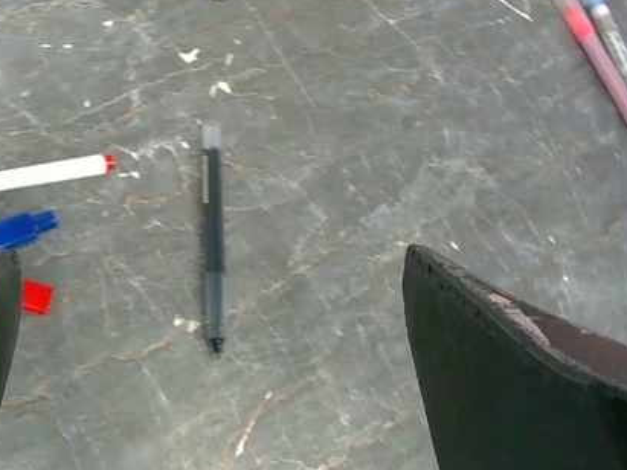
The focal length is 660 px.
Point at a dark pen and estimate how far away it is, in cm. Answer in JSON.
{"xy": [211, 160], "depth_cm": 33.6}
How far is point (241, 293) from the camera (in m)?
0.33
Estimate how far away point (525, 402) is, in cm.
8.9
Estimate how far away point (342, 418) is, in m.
0.32
